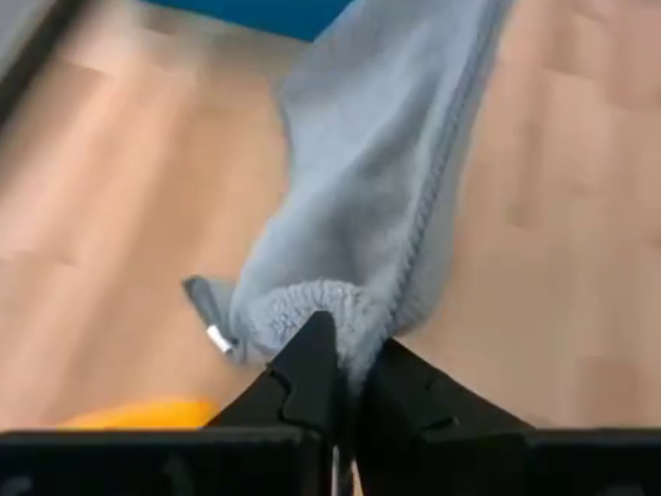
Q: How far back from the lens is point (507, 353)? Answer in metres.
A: 0.31 m
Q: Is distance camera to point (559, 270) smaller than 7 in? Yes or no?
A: no
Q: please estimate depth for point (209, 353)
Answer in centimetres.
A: 29 cm
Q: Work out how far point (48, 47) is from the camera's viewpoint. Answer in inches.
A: 15 in
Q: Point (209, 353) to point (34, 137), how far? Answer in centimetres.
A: 22 cm
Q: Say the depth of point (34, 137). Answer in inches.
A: 13 in
